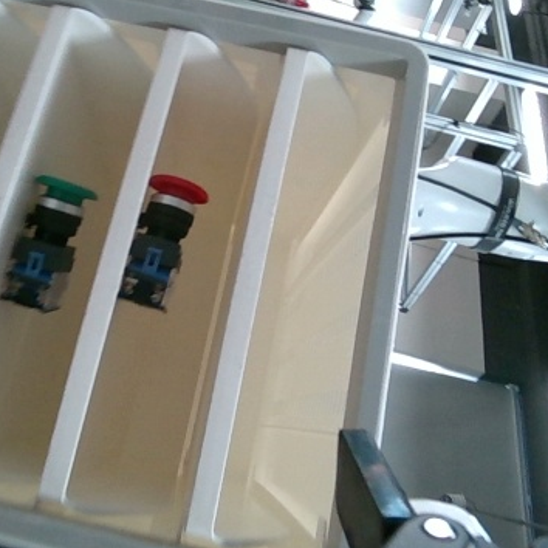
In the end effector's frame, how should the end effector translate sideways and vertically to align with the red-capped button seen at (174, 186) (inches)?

left 0.2 inches; up 2.9 inches

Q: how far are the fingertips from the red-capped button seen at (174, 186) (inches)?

8.5 inches

